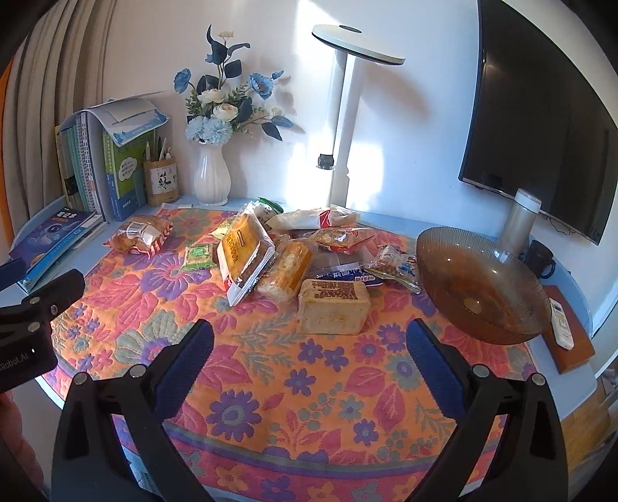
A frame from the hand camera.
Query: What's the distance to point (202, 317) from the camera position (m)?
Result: The camera is 0.263 m from point (202, 317).
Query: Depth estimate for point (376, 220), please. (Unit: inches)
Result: Its depth is about 21.7 in.
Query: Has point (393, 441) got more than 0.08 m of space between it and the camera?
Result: Yes.
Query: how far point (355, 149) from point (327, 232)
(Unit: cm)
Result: I'd say 30.5 cm.
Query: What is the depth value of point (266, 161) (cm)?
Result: That's 54.0 cm.
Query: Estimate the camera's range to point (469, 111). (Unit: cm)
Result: The camera is 40.7 cm from point (469, 111).
